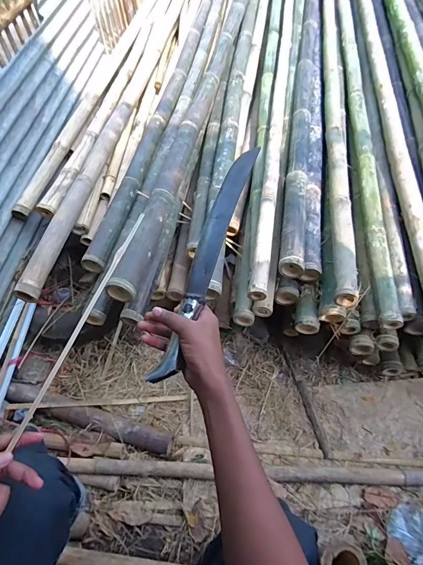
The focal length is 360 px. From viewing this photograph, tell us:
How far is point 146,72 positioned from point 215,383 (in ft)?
7.501

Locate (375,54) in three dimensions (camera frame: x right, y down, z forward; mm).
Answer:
(881, -1223, 1957)

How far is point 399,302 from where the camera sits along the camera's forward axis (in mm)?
1210

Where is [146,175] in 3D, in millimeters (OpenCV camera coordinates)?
(-297, -487, 1656)

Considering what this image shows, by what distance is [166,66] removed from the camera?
2.240 meters

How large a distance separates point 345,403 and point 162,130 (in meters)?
1.520

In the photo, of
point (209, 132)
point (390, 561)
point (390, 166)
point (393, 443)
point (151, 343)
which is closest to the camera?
point (151, 343)

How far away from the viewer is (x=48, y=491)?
0.433 meters

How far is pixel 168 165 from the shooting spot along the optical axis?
1.408 meters

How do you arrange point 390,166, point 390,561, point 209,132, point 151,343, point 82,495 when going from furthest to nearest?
point 209,132, point 390,166, point 390,561, point 82,495, point 151,343

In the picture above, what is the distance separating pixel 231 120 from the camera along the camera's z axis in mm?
1666

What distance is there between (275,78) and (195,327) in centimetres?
186.3

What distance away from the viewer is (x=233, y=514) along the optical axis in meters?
0.382

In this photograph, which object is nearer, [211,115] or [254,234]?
[254,234]

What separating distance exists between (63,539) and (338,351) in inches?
49.80

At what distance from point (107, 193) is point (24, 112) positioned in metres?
0.577

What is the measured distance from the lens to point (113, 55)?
244.5cm

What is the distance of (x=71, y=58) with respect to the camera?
2.091m

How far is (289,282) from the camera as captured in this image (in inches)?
50.66

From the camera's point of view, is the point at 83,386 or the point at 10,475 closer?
the point at 10,475

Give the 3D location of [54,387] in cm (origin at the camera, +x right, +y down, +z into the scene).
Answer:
(-66.2, 44.3, 153.7)

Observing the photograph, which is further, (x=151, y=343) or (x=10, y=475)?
(x=151, y=343)

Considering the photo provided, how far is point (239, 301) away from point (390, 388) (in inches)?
29.21
